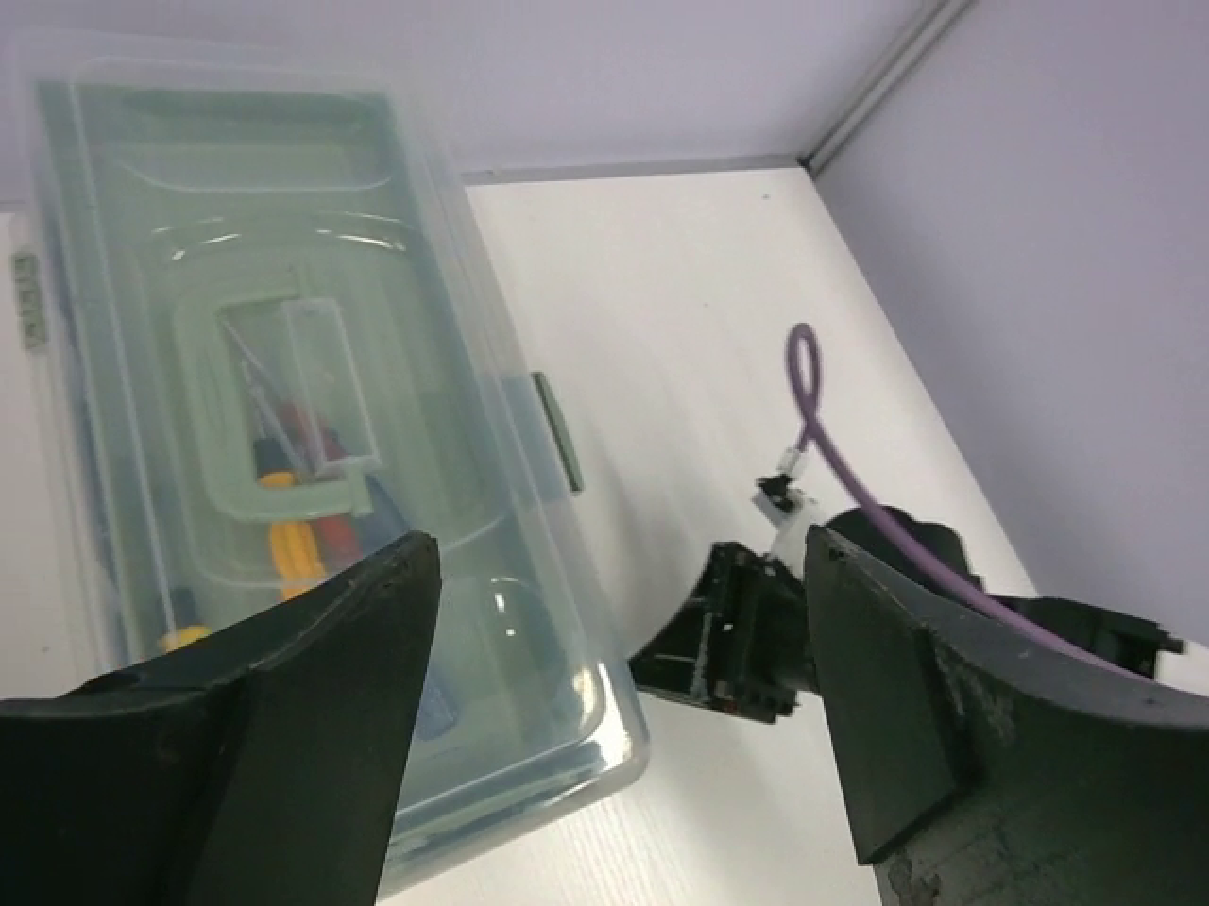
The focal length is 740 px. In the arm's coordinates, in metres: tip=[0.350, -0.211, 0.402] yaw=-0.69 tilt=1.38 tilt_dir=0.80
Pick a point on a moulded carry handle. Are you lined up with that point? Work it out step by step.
Moulded carry handle: pixel (216, 395)
Going straight down, the gripper lands at: (381, 750)
Gap right in the image ≈ -0.112 m
Gap up in the image ≈ 0.118 m
Image right, in the arm's axes = (cos(yaw), sin(yaw)) = (cos(-0.69), sin(-0.69)) = (0.771, -0.637)
Image up, in the arm's axes = (-sin(yaw), cos(yaw)) = (0.637, 0.771)
Move = gap right × image right + gap up × image up = -0.112 × (0.771, -0.637) + 0.118 × (0.637, 0.771) = (-0.011, 0.162) m
Target = tip + move = (0.350, -0.211) + (-0.011, 0.162) = (0.339, -0.049) m
Distance to move = √((-0.011)² + 0.162²) = 0.162 m
Lined up (within 0.02 m)? 0.162 ≥ 0.02, so no
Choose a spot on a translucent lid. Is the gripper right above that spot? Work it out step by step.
Translucent lid: pixel (208, 246)
Going straight down, the gripper lands at: (381, 750)
Gap right in the image ≈ -0.134 m
Gap up in the image ≈ 0.194 m
Image right, in the arm's axes = (cos(yaw), sin(yaw)) = (cos(-0.69), sin(-0.69)) = (0.771, -0.637)
Image up, in the arm's axes = (-sin(yaw), cos(yaw)) = (0.637, 0.771)
Move = gap right × image right + gap up × image up = -0.134 × (0.771, -0.637) + 0.194 × (0.637, 0.771) = (0.020, 0.235) m
Target = tip + move = (0.350, -0.211) + (0.020, 0.235) = (0.370, 0.024) m
Distance to move = √(0.020² + 0.235²) = 0.236 m
Lined up (within 0.02 m)? 0.236 ≥ 0.02, so no
